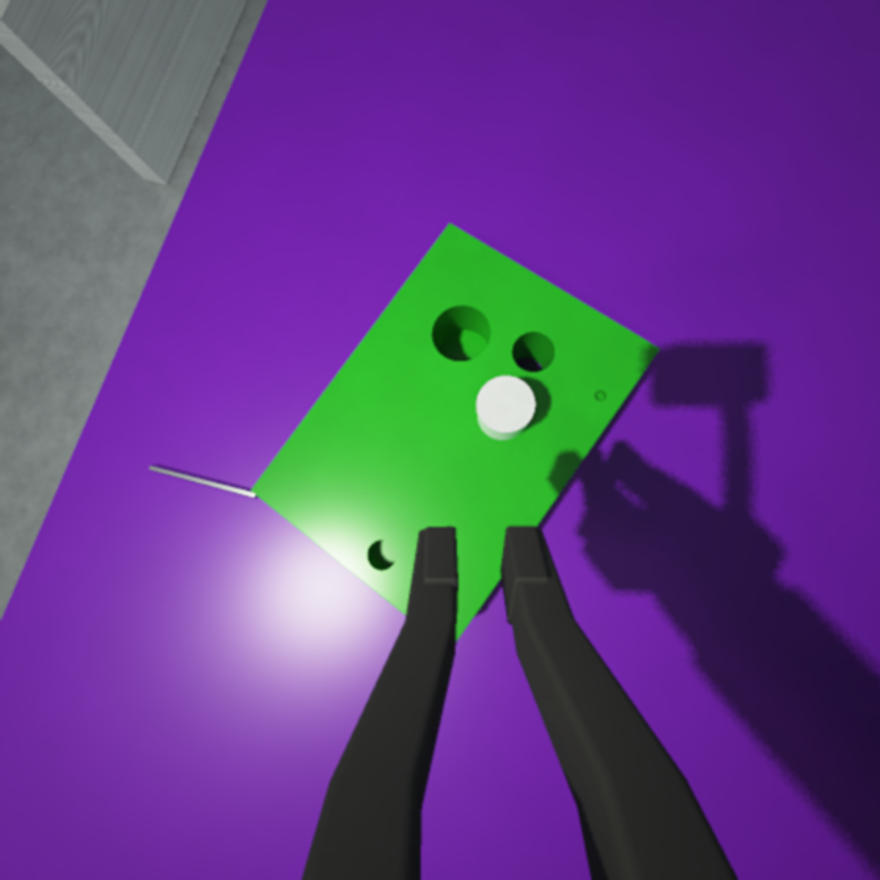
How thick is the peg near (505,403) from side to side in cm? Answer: 2.8
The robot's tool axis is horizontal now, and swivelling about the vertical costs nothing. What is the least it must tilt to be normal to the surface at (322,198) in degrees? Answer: 90
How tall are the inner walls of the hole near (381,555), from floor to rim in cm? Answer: 1.3
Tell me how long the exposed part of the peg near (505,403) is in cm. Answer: 2.8
